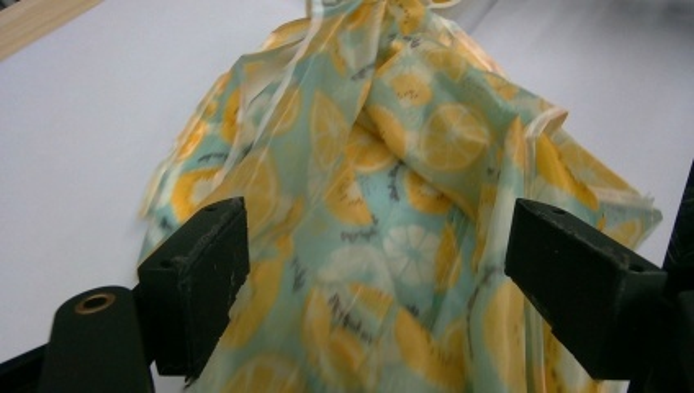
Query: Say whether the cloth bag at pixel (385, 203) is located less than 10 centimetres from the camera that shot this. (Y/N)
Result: N
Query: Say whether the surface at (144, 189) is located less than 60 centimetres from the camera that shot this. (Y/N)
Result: Y
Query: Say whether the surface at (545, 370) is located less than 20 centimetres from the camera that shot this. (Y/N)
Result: Y
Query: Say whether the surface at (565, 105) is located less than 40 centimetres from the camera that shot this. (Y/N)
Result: Y
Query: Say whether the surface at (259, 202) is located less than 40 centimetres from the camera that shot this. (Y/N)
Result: Y
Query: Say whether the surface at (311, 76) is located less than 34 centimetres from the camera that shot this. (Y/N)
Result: Y
